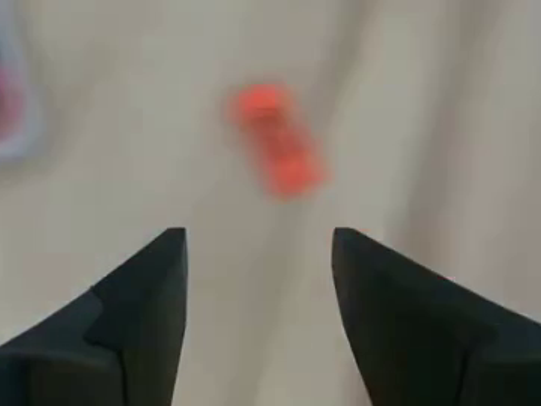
the orange eraser at column 263, row 107 z distance from camera (m) = 0.21
length of the orange eraser at column 263, row 107 (m) = 0.05
